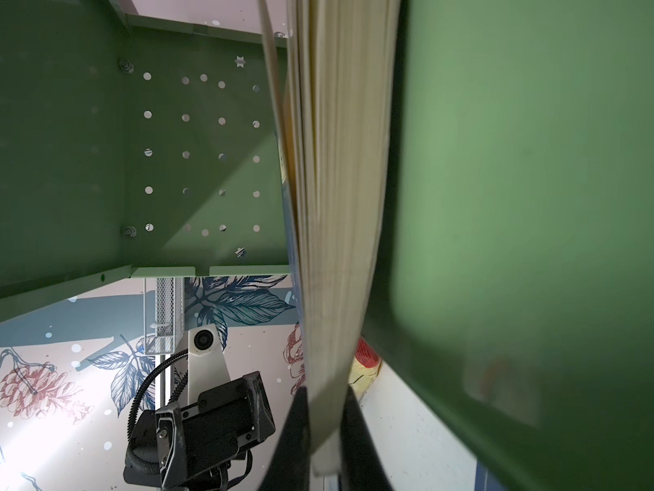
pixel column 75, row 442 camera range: 58 cm
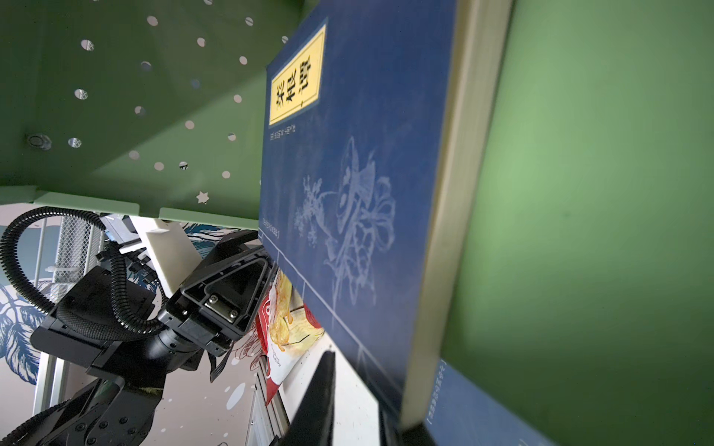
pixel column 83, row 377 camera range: 47 cm
